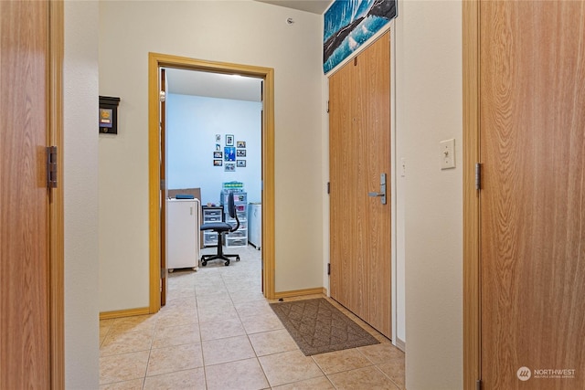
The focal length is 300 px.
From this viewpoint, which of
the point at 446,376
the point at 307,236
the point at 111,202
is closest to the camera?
the point at 446,376

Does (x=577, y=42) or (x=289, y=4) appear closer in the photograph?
(x=577, y=42)

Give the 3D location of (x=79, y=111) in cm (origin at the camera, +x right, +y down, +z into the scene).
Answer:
(-67, -26, 93)

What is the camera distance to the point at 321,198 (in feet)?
9.79

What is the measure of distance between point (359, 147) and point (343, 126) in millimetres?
341

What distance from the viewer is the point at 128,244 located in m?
2.45

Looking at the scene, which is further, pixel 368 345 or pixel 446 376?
pixel 368 345

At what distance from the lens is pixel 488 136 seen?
3.27ft

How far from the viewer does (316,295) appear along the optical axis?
2.91 meters

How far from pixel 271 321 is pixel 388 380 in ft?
3.30

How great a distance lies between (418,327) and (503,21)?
1.19m

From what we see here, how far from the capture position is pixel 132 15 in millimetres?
2436

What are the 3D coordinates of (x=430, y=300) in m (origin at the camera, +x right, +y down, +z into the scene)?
(0.58, 0.44, 1.24)

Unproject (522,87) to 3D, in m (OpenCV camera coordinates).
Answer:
(0.69, -0.32, 0.89)

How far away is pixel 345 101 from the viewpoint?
99.8 inches

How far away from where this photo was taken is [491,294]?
99cm

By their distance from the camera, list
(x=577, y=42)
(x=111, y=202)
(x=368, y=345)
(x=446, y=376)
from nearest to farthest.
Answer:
1. (x=577, y=42)
2. (x=446, y=376)
3. (x=368, y=345)
4. (x=111, y=202)

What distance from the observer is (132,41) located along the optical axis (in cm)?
244

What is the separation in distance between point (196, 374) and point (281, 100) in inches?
90.0

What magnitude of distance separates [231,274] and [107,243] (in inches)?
62.5

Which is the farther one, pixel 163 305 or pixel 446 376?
pixel 163 305

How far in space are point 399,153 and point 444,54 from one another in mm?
786

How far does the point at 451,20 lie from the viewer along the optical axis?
1.14 meters
